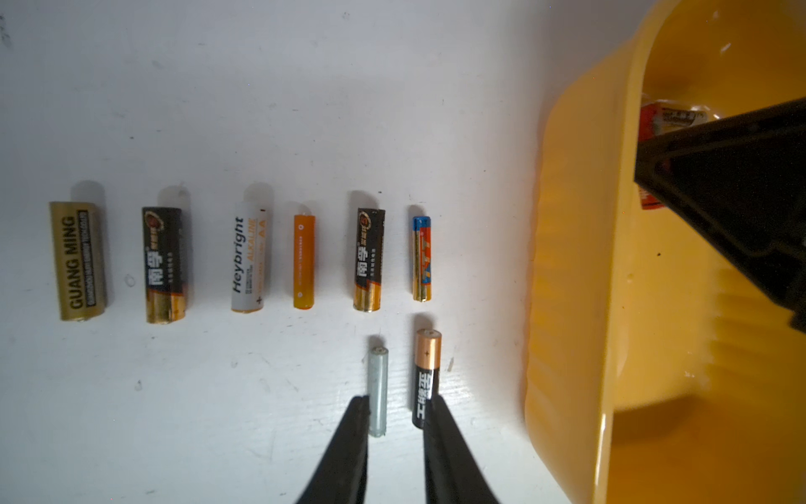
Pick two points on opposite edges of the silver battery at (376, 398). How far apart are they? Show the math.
True span ≈ 4.6 cm
Opposite edges: (375, 437), (378, 346)
Span in pixels = √((378 - 375)² + (437 - 346)²) = 91 px
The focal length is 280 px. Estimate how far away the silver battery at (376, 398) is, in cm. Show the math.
Distance = focal length × true span / span in pixels = 280 × 4.6 / 91 = 14.2 cm
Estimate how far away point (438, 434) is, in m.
0.075
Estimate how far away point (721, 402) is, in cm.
18.4
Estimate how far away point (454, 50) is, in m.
0.154
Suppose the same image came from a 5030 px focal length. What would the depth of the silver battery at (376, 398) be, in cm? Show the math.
Distance = focal length × true span / span in pixels = 5030 × 4.6 / 91 = 254.3 cm
